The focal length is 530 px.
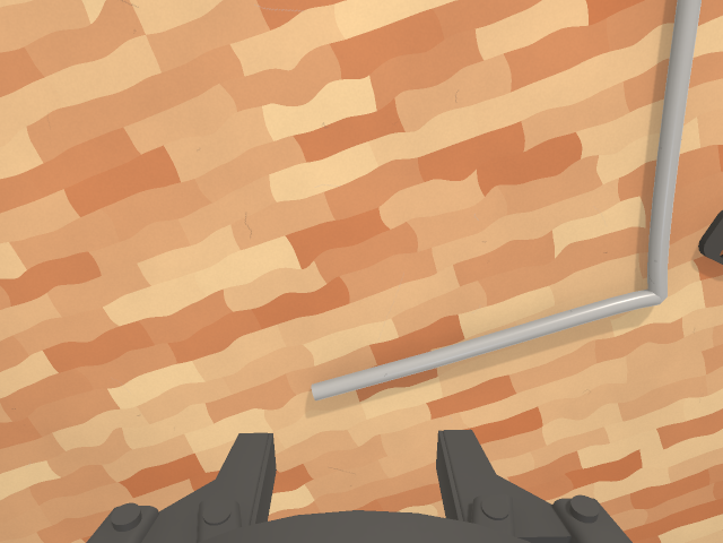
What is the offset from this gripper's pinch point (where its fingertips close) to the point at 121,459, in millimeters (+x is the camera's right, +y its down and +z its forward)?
(-95, 37, 100)

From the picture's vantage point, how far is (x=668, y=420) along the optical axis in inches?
8.80

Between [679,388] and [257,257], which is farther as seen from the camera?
[679,388]

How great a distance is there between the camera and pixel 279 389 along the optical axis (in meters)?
0.206

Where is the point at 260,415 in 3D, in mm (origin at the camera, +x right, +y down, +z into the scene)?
(-40, 57, 209)

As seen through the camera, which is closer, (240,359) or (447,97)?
(447,97)

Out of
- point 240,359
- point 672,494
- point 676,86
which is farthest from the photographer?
point 672,494

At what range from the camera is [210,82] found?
0.164 metres

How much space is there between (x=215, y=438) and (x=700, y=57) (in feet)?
0.720

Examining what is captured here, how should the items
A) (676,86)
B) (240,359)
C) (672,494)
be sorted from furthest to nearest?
(672,494) → (240,359) → (676,86)

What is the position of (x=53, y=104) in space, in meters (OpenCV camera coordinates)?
(-0.095, -0.051, 0.163)

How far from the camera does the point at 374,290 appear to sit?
0.193 meters

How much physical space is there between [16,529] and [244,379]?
0.122 m

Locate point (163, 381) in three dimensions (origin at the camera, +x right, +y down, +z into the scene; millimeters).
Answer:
(-75, 42, 201)

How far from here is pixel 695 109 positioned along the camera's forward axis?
0.579 feet

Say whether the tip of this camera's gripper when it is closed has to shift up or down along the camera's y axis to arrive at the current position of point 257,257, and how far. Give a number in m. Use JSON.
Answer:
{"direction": "up", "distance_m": 0.043}

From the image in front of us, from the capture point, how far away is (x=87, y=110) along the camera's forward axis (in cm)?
16.4

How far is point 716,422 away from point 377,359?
0.492ft

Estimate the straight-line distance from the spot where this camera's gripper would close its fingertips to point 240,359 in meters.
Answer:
0.098

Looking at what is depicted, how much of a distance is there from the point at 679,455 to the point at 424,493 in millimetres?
113

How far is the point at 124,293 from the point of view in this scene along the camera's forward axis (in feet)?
0.614

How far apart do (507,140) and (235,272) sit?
4.06 inches

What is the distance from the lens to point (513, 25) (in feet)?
0.536

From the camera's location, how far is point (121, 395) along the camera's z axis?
20.2 cm

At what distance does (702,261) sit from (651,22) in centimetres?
8.9

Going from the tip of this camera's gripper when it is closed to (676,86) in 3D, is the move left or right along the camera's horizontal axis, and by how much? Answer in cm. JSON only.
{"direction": "right", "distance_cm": 10.1}
